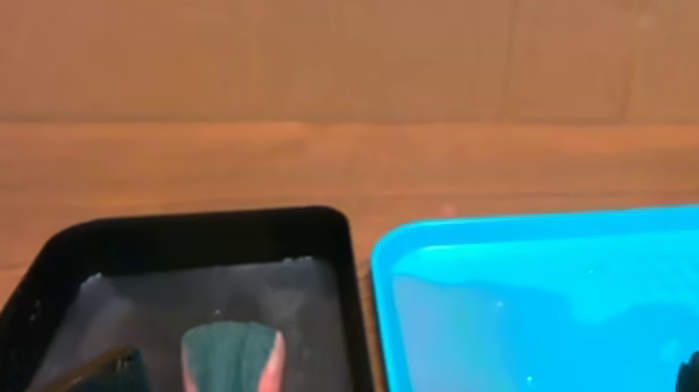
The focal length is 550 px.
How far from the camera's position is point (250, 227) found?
38.5 centimetres

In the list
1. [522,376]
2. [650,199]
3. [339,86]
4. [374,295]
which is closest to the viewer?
[522,376]

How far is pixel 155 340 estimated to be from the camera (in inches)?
13.24

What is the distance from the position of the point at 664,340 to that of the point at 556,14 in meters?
0.376

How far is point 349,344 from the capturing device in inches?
12.77

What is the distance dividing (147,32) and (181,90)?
0.066 m

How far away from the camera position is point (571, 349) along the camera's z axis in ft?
1.031

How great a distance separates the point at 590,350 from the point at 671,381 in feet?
0.150

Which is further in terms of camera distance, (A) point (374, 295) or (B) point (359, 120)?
(B) point (359, 120)

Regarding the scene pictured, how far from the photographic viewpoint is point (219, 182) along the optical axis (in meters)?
0.502

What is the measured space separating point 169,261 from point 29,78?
35.5cm

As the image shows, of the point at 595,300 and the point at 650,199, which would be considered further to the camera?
the point at 650,199

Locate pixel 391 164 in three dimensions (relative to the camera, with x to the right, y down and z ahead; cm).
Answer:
(4.2, -3.1, 52.6)

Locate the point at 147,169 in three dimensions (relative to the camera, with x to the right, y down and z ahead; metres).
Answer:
(-0.183, -0.025, 0.527)

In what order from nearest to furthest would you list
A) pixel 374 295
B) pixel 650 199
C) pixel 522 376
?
1. pixel 522 376
2. pixel 374 295
3. pixel 650 199

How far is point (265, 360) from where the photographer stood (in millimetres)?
287

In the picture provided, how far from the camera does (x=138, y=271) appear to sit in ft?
1.279

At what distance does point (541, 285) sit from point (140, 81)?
47.0cm

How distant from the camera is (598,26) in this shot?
564mm

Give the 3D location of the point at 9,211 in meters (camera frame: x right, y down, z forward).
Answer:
(-0.269, 0.012, 0.469)

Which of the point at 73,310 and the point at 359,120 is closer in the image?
the point at 73,310

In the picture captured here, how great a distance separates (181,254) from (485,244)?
0.711 feet

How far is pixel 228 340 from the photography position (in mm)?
292
